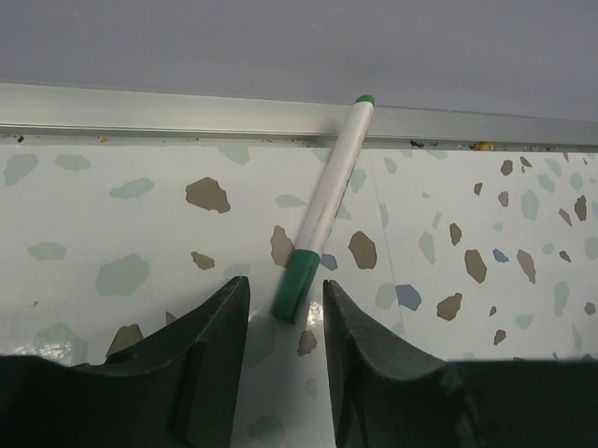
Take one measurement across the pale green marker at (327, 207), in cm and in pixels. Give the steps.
Physical span ~ 1.2 cm
Edge pixels: (312, 202), (336, 211)
Span in pixels = sqrt((336 - 312)**2 + (211 - 202)**2) = 26 px
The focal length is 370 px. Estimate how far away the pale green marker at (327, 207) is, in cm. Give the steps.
Depth = focal length * physical span / span in pixels = 370 * 1.2 / 26 = 17.1 cm
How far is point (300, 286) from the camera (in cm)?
15.6
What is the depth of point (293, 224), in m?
0.169
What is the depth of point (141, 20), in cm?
14.3
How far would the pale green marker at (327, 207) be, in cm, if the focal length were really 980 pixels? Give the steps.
Depth = focal length * physical span / span in pixels = 980 * 1.2 / 26 = 45.2 cm
